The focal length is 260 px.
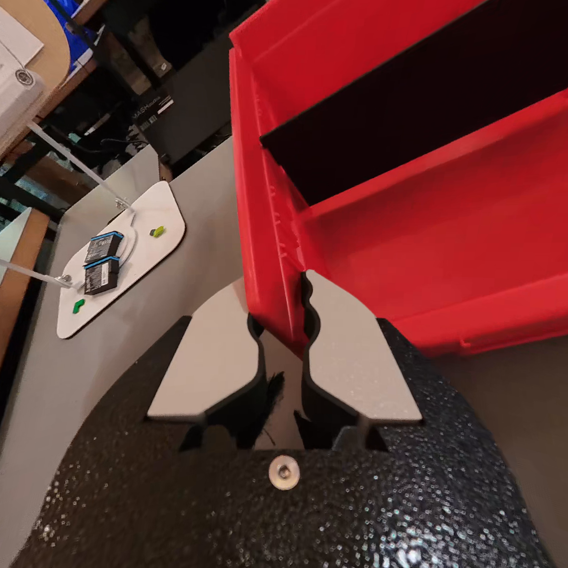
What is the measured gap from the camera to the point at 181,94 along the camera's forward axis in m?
0.424

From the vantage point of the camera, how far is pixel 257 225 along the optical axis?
0.123 metres

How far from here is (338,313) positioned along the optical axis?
9.7 cm

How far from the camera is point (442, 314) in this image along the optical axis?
10.9cm

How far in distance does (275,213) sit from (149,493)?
131mm

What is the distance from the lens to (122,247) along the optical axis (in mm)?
351

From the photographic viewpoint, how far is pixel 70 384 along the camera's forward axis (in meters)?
0.286

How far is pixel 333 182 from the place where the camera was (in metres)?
0.208

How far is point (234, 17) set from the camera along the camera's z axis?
1.261 metres

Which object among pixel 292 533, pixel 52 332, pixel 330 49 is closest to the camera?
pixel 292 533

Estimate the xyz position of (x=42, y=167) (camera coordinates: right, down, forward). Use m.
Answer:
(-1.943, -0.936, 2.104)

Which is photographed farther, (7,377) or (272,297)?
(7,377)

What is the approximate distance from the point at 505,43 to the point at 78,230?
0.593 m

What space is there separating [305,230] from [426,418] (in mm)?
152

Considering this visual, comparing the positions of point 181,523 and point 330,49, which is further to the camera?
point 330,49

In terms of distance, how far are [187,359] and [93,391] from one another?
26.7 cm

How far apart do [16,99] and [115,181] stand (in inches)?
10.59

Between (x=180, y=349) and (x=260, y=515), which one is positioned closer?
(x=260, y=515)

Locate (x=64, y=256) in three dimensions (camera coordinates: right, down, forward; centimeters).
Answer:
(-38.0, -4.7, 44.9)

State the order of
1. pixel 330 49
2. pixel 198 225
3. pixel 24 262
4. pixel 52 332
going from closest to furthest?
pixel 330 49 < pixel 198 225 < pixel 52 332 < pixel 24 262

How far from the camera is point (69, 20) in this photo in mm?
1009

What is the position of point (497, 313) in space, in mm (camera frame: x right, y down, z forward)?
(82, 11, 100)

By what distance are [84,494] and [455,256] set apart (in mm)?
198
